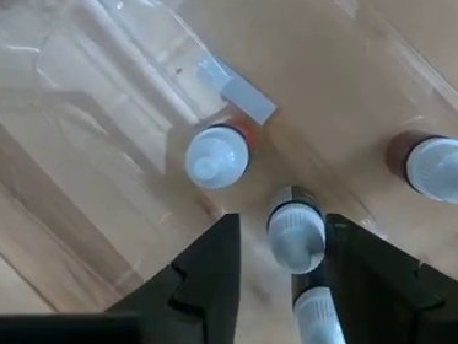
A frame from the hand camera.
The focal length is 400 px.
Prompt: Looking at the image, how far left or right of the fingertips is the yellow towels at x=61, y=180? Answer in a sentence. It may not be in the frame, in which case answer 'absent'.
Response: absent

